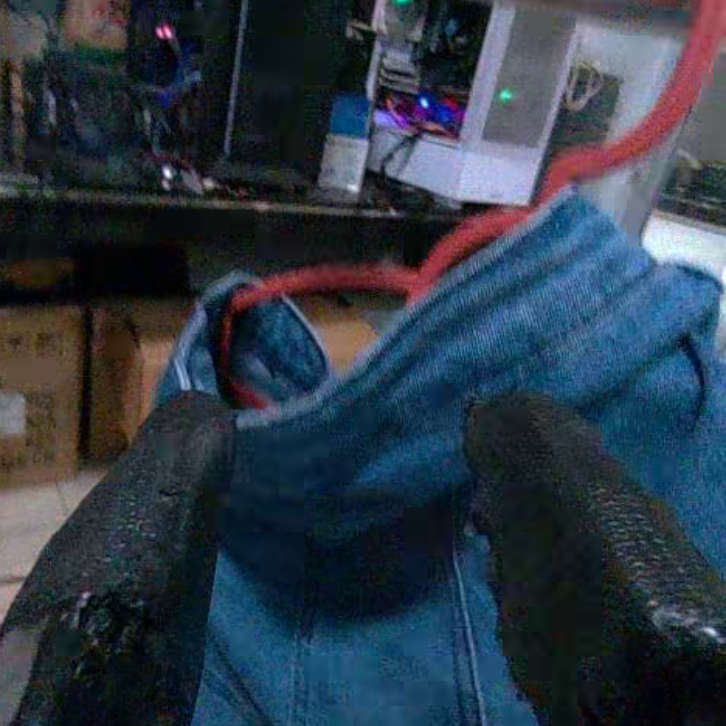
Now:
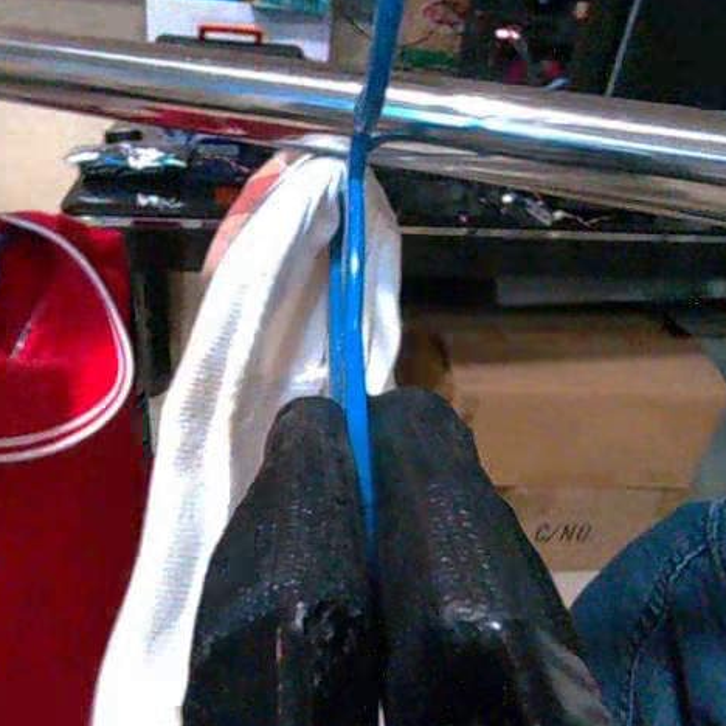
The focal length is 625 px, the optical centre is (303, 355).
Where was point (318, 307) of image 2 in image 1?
out of view
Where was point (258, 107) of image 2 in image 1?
out of view
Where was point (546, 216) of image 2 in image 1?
[198, 186]
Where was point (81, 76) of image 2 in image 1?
out of view
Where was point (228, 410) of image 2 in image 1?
out of view
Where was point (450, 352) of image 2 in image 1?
[137, 332]
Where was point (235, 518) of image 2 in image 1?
on the gripper
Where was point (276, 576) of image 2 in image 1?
on the gripper
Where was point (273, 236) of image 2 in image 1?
out of view
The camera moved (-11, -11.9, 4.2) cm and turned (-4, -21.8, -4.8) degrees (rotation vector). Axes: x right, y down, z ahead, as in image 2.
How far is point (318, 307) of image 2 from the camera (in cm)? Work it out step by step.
In image 1: out of view, so can't triangulate
Depth by eye ≈ 15.5 cm
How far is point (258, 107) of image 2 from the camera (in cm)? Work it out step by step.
In image 1: out of view, so can't triangulate
Depth by eye ≈ 15.5 cm
